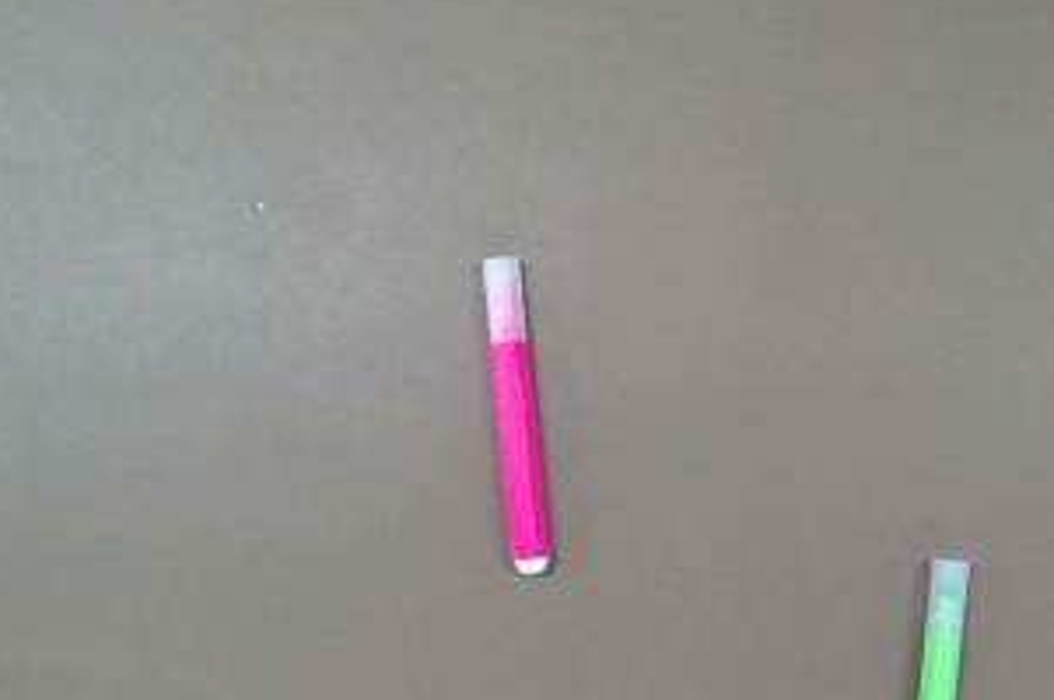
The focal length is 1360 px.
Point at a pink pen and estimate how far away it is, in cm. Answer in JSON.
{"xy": [502, 274], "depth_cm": 56.5}
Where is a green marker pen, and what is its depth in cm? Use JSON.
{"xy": [947, 582], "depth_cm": 57.5}
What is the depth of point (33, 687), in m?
0.593
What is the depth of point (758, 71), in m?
0.563
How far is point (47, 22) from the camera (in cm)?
56.8
